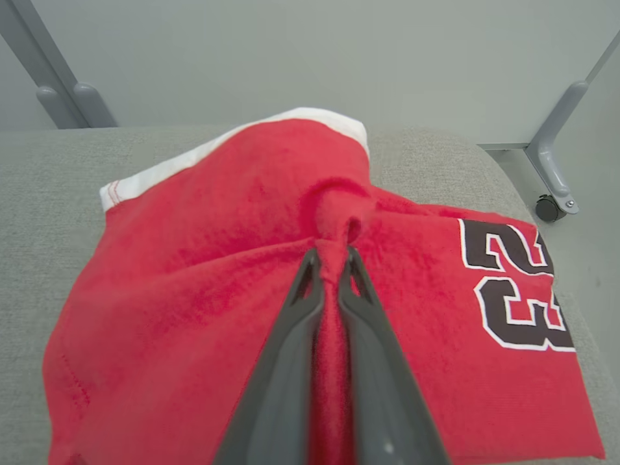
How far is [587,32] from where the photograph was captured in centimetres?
53.1

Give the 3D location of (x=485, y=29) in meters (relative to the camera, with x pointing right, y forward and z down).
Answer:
(0.298, 0.525, -0.346)

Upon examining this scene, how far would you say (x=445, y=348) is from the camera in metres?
0.167

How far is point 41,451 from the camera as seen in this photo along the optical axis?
15.3 cm

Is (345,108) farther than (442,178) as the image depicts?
Yes

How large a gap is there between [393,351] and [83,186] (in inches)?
10.95

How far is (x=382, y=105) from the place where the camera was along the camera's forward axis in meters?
0.636

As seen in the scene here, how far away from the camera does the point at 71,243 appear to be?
22.1 cm

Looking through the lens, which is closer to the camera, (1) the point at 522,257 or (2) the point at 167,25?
(1) the point at 522,257

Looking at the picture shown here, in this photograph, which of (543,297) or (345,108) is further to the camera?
(345,108)

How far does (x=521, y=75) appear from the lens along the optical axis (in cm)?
59.8

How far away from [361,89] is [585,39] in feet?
1.360

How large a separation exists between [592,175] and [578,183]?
44 mm

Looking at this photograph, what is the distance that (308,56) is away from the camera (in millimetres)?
549

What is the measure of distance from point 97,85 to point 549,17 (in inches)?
31.26

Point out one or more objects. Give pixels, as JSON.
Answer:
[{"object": "red garment", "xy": [176, 304]}]

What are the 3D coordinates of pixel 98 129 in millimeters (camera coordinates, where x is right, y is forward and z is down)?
(-203, 308, -99)

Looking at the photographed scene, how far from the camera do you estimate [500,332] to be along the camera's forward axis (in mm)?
175
